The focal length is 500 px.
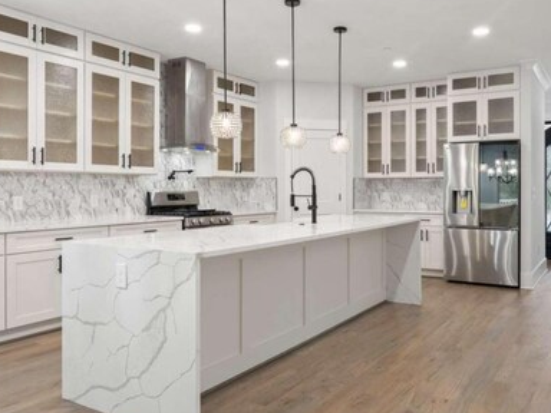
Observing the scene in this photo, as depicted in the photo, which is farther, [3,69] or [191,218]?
[191,218]

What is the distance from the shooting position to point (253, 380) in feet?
10.5

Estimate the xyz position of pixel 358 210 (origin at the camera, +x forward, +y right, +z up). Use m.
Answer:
(7.40, 1.24, -0.05)

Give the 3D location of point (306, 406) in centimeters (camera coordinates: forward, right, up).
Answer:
(282, 18, -110)

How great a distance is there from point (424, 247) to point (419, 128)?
5.44ft

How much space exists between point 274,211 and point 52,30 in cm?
342

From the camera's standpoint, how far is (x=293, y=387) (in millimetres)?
3080

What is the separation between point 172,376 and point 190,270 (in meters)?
0.54

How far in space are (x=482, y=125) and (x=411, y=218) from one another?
6.75 feet

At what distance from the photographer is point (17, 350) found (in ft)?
13.1

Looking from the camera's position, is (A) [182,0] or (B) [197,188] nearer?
(A) [182,0]

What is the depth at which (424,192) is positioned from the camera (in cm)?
720

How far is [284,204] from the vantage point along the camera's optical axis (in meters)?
6.87

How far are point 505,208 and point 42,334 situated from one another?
4.96m

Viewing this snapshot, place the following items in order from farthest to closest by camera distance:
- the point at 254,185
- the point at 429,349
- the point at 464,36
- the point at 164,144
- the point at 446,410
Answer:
1. the point at 254,185
2. the point at 164,144
3. the point at 464,36
4. the point at 429,349
5. the point at 446,410

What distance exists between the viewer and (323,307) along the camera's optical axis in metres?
4.09

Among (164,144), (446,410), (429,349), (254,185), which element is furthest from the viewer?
(254,185)

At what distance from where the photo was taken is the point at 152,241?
112 inches

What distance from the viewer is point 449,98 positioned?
20.4ft

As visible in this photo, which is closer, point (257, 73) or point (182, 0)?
point (182, 0)

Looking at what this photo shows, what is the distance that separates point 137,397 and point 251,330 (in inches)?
34.0

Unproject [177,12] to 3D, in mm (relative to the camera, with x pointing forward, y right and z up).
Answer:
(4274, -821, 1646)

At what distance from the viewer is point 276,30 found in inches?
186
